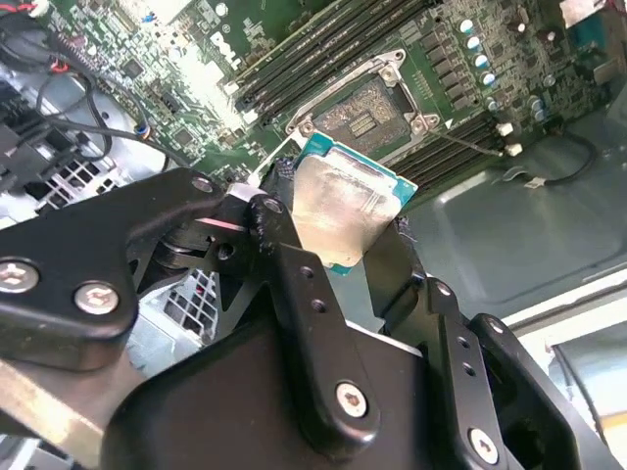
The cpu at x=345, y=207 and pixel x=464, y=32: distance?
Roughly 19.3 centimeters

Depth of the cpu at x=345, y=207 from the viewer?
Roughly 14.6 centimeters

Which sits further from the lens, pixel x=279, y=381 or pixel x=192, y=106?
Pixel x=192, y=106

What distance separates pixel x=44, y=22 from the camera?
Roughly 26.2 centimeters

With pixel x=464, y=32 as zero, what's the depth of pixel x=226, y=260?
Roughly -15.3 centimeters

